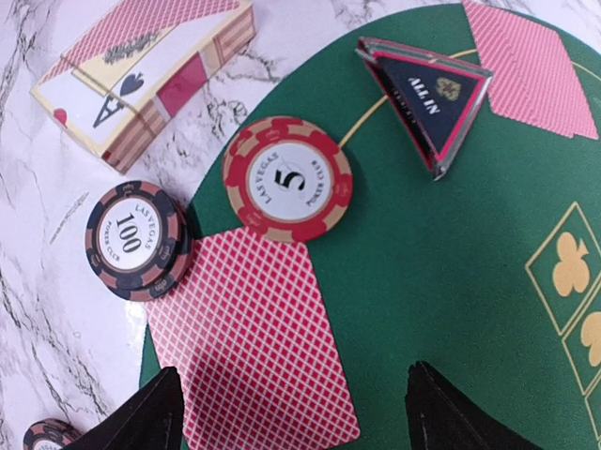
Is the red-backed card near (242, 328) more than 9 millimeters out of line with the gripper's direction of pointing? Yes or no? Yes.
Would moving the gripper ahead by 66 millimeters carry its fingertips past the red-and-white chip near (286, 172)? Yes or no? Yes.
Which vertical direction in the image should the gripper move in to avoid contact with the red-and-white chip? Down.
